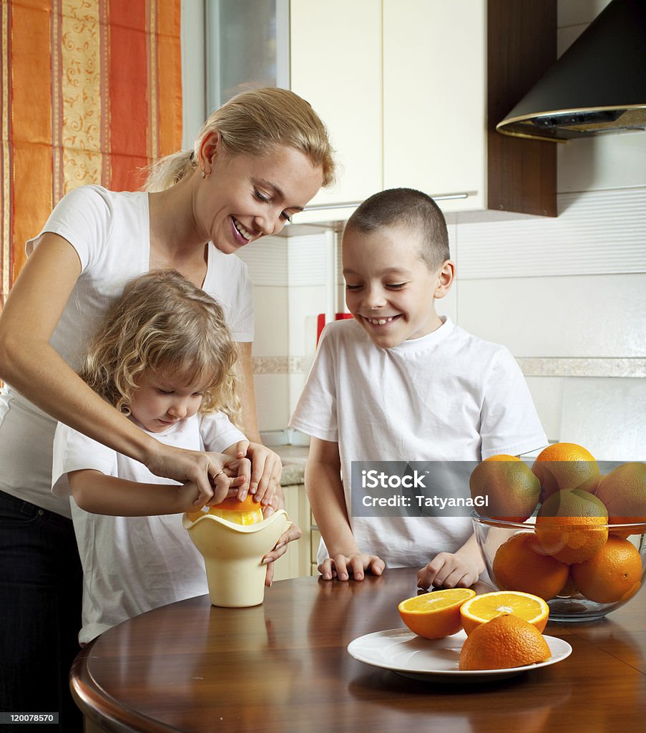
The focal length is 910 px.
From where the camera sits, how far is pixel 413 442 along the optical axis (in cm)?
149

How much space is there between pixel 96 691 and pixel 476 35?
82.5 inches

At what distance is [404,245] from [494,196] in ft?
3.59

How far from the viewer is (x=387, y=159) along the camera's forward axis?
8.59 feet

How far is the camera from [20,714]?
4.41 feet

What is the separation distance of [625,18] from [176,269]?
1358 mm

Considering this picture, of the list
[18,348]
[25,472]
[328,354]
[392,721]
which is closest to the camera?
[392,721]

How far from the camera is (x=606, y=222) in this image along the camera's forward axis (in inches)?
102

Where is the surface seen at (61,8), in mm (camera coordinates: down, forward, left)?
(-1019, 2604, 747)

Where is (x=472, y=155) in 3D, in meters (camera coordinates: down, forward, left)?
(-0.57, 2.46, -0.40)

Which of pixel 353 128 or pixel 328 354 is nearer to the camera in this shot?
pixel 328 354

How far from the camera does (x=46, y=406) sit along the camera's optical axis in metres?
1.15

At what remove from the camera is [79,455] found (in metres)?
1.20

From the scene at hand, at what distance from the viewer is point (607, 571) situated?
0.93 metres

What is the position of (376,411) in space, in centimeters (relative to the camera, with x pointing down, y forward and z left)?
(8, 153, -9)

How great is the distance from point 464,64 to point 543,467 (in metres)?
1.74

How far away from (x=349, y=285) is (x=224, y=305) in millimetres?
215

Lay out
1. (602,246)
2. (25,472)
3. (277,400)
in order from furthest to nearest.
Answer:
1. (277,400)
2. (602,246)
3. (25,472)

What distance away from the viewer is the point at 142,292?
132cm

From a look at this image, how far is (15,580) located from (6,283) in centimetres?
129

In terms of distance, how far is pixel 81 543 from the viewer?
1296 millimetres

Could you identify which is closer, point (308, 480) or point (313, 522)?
point (308, 480)

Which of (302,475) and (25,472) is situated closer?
(25,472)
